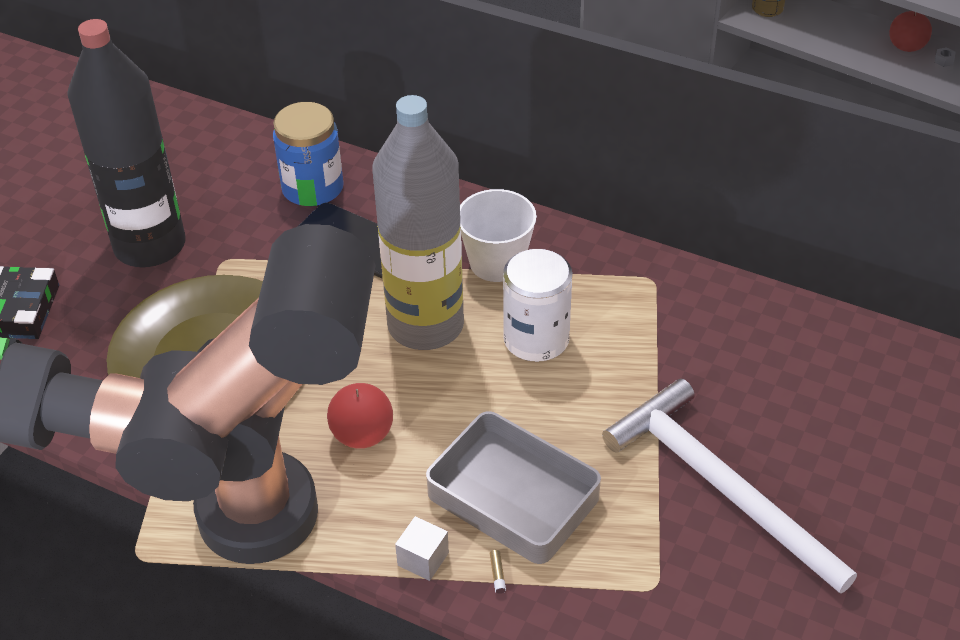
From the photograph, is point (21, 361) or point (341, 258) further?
point (21, 361)

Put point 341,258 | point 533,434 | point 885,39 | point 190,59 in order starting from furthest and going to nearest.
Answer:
1. point 885,39
2. point 190,59
3. point 533,434
4. point 341,258

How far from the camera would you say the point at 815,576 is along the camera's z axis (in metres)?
1.34

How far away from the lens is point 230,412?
46.71 inches

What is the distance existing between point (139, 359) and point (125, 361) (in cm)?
1.6

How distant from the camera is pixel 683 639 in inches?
50.96

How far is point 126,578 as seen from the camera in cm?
240.0

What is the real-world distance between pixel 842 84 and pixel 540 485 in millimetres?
1616

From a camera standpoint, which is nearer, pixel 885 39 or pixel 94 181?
pixel 94 181

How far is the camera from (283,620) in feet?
7.67

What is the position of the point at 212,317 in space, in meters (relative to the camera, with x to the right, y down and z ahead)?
(-0.306, -0.003, 1.581)

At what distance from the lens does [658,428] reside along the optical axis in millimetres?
1439

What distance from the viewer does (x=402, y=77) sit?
6.170 ft

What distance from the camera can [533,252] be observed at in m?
1.49

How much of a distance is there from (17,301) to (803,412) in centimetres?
88.5

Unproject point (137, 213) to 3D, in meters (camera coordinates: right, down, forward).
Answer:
(-0.393, -0.122, 1.584)

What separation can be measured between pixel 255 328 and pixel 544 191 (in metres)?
0.85
